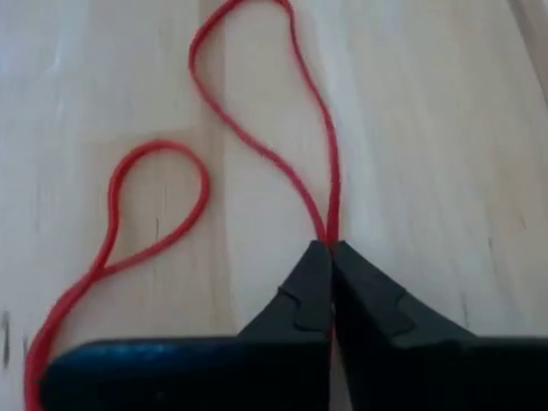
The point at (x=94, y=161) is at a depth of 11.6cm.
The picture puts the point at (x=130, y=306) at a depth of 10.3cm.
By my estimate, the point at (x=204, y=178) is 11.1cm from the camera.
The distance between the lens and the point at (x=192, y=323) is 10.1cm.
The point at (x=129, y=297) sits 10.4cm from the camera.
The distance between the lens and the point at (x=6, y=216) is 11.3cm.
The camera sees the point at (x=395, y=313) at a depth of 6.6cm.
